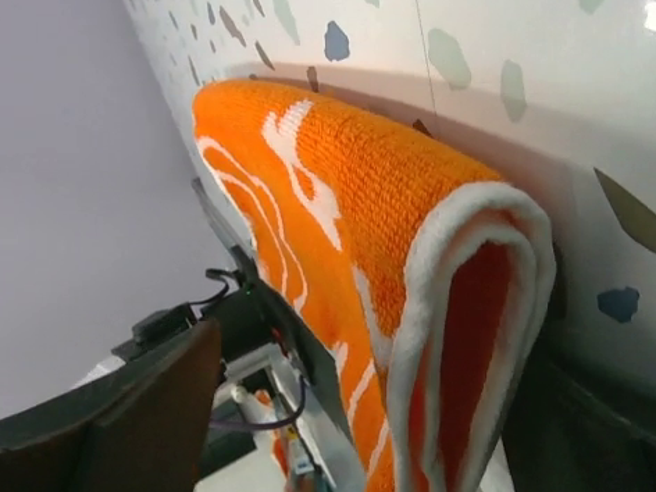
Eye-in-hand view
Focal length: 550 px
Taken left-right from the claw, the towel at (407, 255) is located 1.1 centimetres to the right.
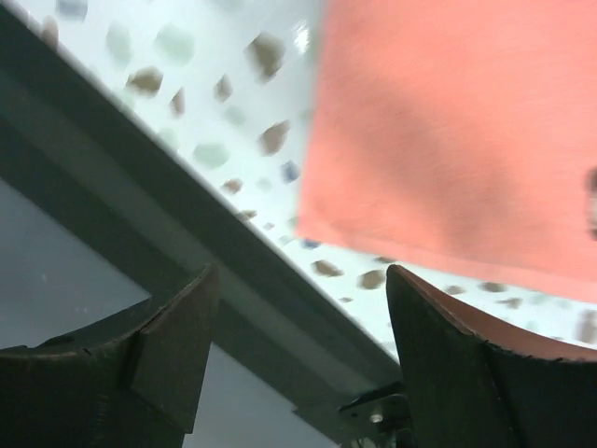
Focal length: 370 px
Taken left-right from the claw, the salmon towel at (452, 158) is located 7.6 centimetres to the right.
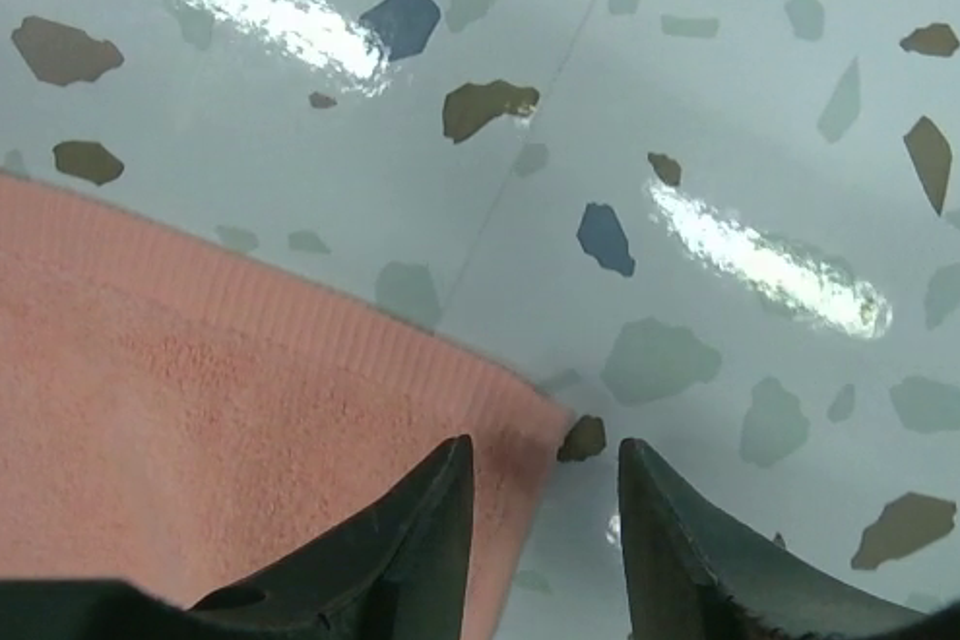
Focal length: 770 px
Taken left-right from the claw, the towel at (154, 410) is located 8.4 centimetres to the left.
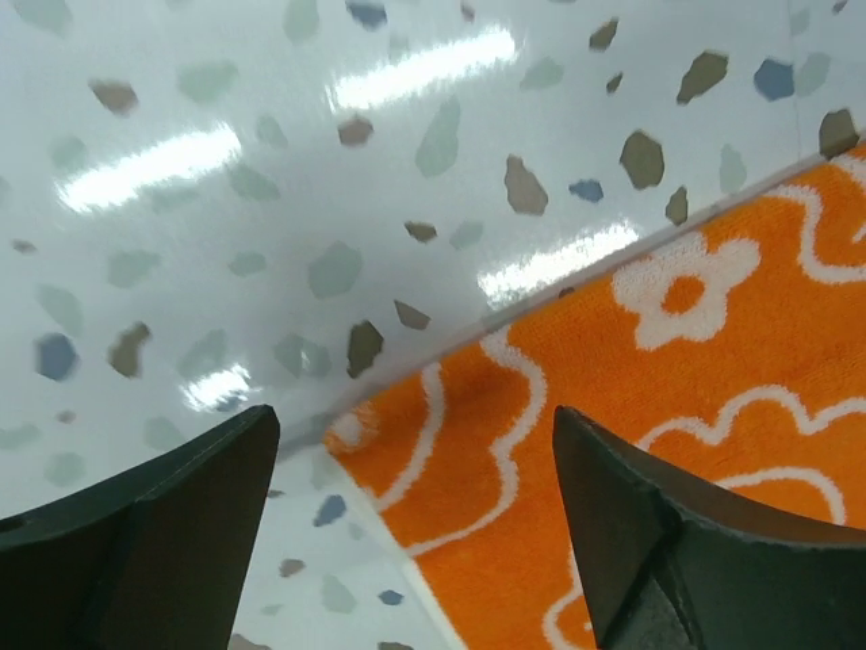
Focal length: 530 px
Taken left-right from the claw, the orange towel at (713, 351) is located 10.6 centimetres to the right.
